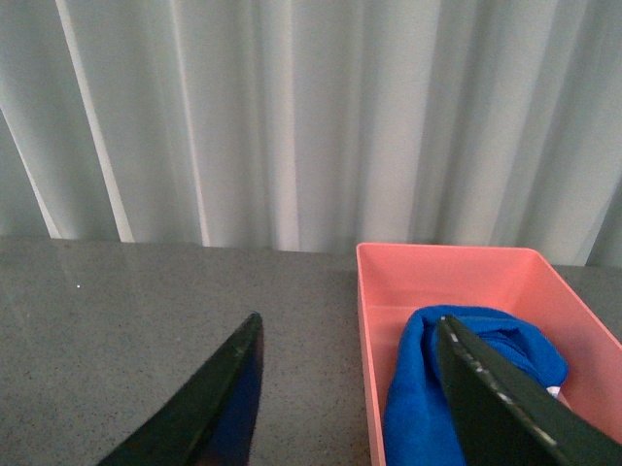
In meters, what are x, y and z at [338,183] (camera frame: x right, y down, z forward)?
(0.046, -0.092, 0.651)

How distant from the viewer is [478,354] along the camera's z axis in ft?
0.27

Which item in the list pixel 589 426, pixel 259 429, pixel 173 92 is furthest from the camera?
pixel 173 92

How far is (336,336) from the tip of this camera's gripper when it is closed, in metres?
0.42

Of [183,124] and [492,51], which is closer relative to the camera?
[492,51]

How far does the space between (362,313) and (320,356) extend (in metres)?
0.11

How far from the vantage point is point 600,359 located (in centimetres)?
38.3

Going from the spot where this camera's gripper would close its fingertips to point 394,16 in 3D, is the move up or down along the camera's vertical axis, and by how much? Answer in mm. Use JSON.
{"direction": "up", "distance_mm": 313}

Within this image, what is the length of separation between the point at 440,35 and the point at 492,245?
0.34m

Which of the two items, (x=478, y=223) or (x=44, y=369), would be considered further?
(x=478, y=223)

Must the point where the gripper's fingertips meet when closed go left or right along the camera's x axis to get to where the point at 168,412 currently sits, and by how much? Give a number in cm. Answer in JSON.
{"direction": "left", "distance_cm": 3.4}

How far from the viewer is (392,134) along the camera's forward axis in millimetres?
585

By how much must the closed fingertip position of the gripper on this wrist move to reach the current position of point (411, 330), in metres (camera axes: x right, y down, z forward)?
(0.098, 0.075, 0.306)

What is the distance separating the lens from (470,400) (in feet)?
0.26

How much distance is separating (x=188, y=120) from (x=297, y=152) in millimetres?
177

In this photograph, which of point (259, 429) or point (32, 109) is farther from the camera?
point (32, 109)

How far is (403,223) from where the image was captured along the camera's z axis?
664mm

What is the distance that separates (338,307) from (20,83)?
0.60 metres

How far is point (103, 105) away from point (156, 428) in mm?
653

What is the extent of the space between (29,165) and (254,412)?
75.9 cm

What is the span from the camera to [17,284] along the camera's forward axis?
1.993 feet

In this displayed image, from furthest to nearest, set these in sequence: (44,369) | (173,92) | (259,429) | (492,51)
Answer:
(173,92) > (492,51) > (44,369) > (259,429)

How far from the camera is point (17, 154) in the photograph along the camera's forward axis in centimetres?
65.7

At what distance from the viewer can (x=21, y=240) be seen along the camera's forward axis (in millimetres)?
731

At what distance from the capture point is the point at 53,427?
39.5 centimetres

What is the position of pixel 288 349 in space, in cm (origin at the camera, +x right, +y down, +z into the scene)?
(-2.9, 14.2, 49.2)

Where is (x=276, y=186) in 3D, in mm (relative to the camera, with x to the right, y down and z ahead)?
(-58, -85, 649)
